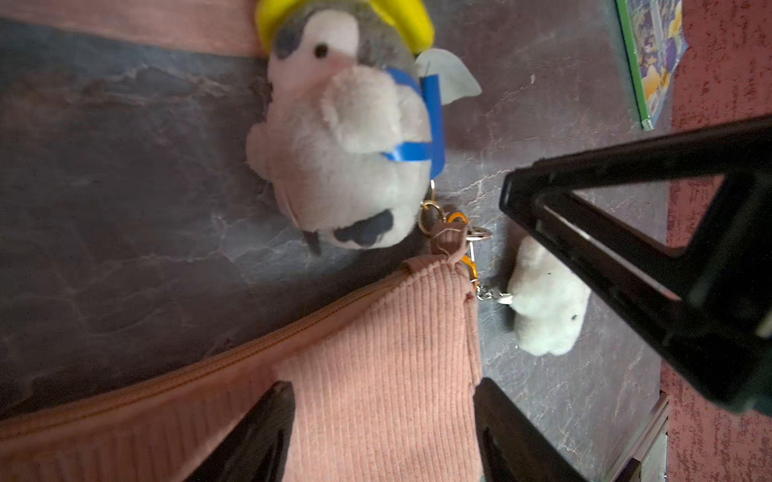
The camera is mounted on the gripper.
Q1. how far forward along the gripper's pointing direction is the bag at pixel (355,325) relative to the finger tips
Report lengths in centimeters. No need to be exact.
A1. 3 centimeters

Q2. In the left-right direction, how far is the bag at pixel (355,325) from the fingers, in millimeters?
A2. left 12 millimeters

